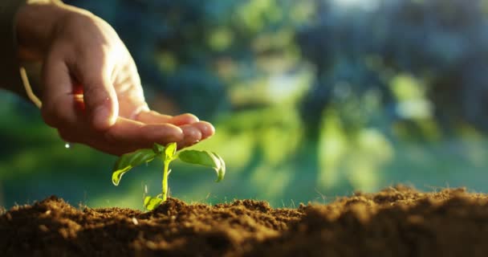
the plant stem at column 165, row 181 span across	0.3 cm
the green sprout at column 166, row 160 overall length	9.1 cm
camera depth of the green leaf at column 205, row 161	55.8 cm
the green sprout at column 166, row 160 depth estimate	57.4 cm
